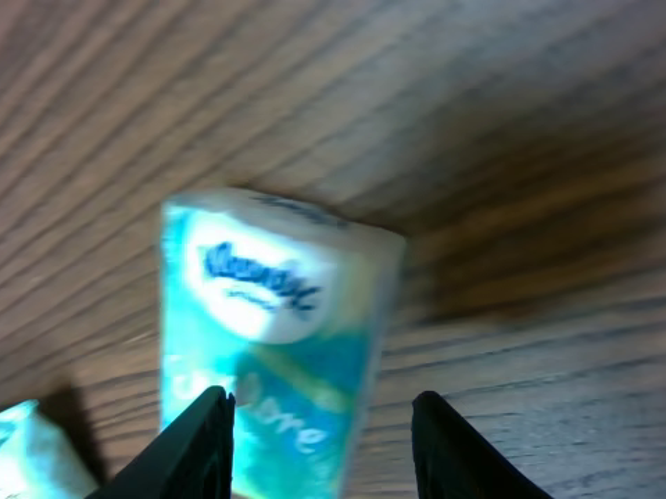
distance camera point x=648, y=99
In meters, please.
Point x=648, y=99 sits 0.088 m from the camera.

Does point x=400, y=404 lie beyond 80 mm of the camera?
Yes

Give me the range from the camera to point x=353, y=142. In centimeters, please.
The distance between the lens and point x=353, y=142 is 10.9 cm.

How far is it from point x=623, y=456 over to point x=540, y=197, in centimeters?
The direct distance between point x=623, y=456 and point x=540, y=197 works out to 6.7 cm.

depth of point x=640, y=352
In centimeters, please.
The distance between the lens and point x=640, y=352 is 10.1 cm.

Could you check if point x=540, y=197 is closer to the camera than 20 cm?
Yes

